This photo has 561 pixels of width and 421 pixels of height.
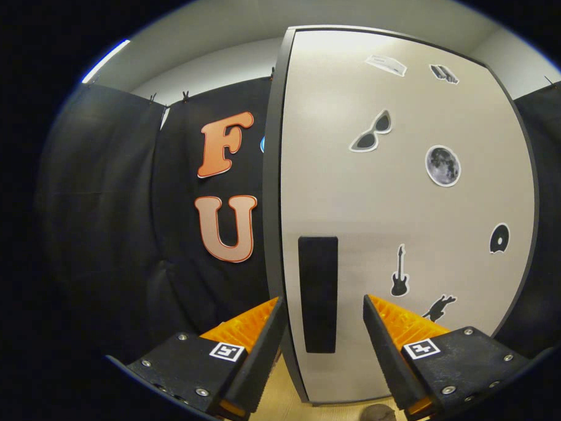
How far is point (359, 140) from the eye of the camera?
15.6 cm

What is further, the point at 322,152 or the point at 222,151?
the point at 222,151

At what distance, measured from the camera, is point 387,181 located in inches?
5.95

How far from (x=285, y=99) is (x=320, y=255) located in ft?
0.56

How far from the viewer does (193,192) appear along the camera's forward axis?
2.643ft

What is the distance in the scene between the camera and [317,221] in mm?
165

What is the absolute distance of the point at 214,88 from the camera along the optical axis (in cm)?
89.0

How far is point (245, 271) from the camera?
28.77 inches

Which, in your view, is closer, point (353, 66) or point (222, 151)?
point (353, 66)

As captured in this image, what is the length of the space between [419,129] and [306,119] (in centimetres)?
10.8

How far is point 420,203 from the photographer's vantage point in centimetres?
14.4

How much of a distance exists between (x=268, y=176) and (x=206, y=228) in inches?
26.86

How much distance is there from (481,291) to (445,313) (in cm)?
5.8

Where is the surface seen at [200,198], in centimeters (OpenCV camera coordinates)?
(-33.3, -5.8, 78.8)

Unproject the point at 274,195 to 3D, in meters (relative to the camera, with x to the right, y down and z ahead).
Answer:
(-0.005, -0.015, 0.172)

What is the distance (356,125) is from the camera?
15.6 cm

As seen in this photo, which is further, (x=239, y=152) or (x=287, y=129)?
(x=239, y=152)

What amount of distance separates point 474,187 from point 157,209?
109.0 cm

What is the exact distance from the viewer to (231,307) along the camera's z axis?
0.76 metres

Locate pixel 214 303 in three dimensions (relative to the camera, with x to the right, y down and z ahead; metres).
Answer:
(-0.323, 0.470, 0.786)

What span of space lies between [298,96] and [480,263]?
0.28 metres
